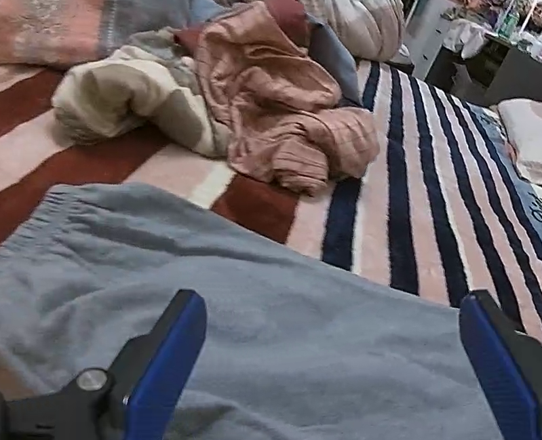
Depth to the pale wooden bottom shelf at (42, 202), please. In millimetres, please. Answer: No pale wooden bottom shelf in view, so I can't say.
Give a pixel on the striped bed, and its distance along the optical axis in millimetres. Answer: (404, 161), 652 mm
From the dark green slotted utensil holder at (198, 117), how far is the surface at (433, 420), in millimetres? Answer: I don't see the dark green slotted utensil holder anywhere in the frame.
